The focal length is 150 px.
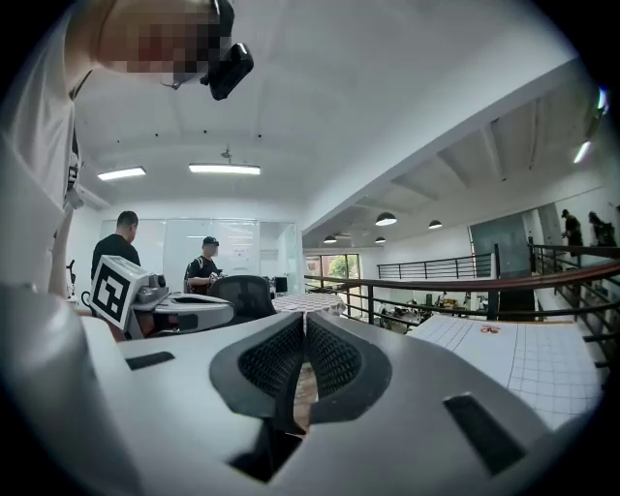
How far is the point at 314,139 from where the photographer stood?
2.53 metres

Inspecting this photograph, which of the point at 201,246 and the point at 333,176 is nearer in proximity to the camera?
the point at 333,176

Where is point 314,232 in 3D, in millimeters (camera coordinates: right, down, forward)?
(317, -443, 5825)

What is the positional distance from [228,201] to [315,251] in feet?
13.47

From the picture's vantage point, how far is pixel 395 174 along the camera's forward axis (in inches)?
55.42

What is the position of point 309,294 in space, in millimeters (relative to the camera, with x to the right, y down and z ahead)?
(47, 780, 2165)

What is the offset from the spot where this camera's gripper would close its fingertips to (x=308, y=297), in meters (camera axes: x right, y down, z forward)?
(0.037, 0.715, 1.905)

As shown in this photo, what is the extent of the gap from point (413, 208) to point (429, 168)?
2.46 meters

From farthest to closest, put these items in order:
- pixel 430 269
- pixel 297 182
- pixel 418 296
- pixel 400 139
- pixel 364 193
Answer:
pixel 418 296 > pixel 430 269 > pixel 297 182 > pixel 364 193 > pixel 400 139

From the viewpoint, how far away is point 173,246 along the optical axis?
2668mm

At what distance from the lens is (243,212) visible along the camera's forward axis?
3.30 meters

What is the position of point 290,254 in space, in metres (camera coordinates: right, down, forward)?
(-0.420, 0.265, 3.744)

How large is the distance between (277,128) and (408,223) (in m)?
6.00

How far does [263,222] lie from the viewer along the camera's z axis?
347.0cm

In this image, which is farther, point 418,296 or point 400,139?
point 418,296

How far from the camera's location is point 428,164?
2832 mm

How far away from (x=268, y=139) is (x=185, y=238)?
281.2cm

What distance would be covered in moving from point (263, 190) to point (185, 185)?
6.511 ft

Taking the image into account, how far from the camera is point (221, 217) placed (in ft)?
10.22

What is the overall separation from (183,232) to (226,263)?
4.170 feet

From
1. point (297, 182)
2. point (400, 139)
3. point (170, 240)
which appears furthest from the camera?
point (297, 182)

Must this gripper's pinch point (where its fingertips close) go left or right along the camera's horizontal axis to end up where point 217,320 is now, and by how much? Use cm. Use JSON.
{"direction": "left", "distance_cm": 10.2}

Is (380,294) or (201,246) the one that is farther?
(380,294)

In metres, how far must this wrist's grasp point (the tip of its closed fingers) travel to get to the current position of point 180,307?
0.14

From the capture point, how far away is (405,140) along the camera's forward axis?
1.09m

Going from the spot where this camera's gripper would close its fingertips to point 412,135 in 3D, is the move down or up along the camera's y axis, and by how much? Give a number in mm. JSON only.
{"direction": "up", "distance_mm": 1082}

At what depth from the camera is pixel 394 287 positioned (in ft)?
4.44
